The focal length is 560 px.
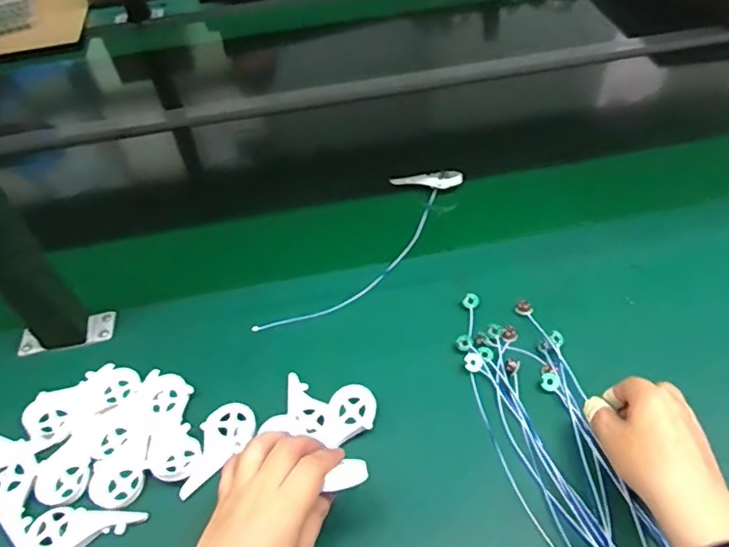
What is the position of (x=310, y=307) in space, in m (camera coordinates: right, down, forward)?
(-0.060, 0.039, 0.623)

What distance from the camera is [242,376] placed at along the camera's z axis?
56.4cm

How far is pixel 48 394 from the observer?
550mm

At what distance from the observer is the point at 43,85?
1.71 metres

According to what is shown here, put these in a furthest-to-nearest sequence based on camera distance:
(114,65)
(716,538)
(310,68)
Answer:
(310,68)
(114,65)
(716,538)

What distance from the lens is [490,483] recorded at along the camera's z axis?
0.48 metres

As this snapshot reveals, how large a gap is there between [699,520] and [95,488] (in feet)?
1.56

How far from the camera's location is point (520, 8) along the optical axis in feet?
4.71

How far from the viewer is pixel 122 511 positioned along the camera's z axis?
0.48 meters

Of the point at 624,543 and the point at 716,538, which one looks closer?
the point at 716,538

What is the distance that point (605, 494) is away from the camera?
453 mm

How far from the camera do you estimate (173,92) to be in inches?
58.06

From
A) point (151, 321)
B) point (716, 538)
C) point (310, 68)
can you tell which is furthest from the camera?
point (310, 68)

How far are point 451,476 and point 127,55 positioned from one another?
120.0 centimetres

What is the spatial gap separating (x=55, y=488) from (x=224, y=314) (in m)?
0.23

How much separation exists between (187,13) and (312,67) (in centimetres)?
30.7

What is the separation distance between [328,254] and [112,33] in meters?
0.83

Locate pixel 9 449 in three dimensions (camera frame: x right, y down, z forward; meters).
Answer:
(-0.329, 0.163, 0.516)

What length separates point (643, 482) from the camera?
380 millimetres

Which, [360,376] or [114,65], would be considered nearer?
[360,376]

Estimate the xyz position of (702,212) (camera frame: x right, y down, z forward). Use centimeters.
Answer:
(42.1, -7.6, 69.0)

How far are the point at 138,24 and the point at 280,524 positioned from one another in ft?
3.94

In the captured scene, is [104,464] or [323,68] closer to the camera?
[104,464]
